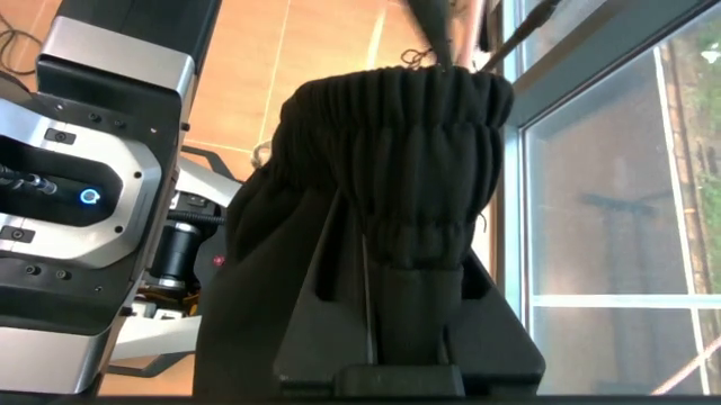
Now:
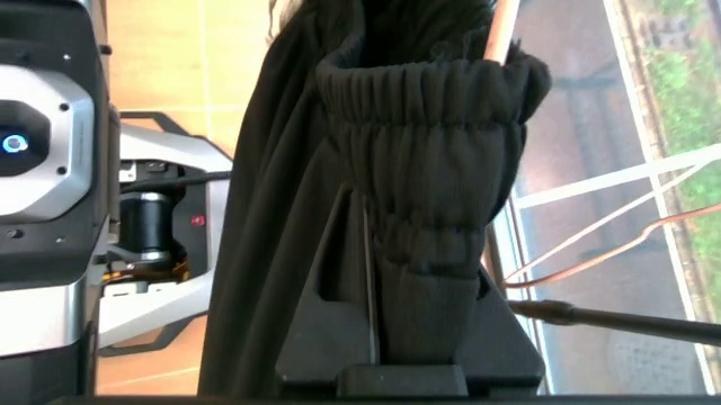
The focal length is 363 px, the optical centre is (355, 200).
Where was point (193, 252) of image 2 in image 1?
[205, 288]
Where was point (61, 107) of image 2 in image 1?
[135, 174]
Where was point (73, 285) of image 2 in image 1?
[97, 336]
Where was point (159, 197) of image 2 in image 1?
[191, 229]
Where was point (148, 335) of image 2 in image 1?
[143, 360]
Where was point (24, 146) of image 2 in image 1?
[96, 200]
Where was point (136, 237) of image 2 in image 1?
[161, 263]
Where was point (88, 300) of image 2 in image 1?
[105, 352]
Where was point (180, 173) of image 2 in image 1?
[216, 213]
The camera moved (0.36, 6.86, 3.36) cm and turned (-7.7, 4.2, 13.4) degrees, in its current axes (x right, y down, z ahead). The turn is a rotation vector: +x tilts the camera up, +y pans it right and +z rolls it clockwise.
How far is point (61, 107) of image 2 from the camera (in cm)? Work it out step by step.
In image 1: (135, 174)
Lens distortion: small
With the camera's turn undone = (135, 174) rotated by (7.7, -4.2, -13.4) degrees = (89, 181)
Parallax in y = 181 - 107 = 74 px
Pixels from centre = 181 - 200 = -19 px
Depth = (focal length · move down - pixels from centre · move ahead) / parallax = (363 · 6.86 - (-19) · 3.36) / 74 = (2490.18 - (-63.84)) / 74 = 2554.02 / 74 = 34.5 cm
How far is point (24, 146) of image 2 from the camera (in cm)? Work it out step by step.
In image 1: (96, 200)
Lens distortion: small
With the camera's turn undone = (96, 200) rotated by (7.7, -4.2, -13.4) degrees = (56, 217)
Parallax in y = 217 - 146 = 71 px
Pixels from centre = 217 - 200 = 17 px
Depth = (focal length · move down - pixels from centre · move ahead) / parallax = (363 · 6.86 - 17 · 3.36) / 71 = (2490.18 - 57.12) / 71 = 2433.06 / 71 = 34.3 cm
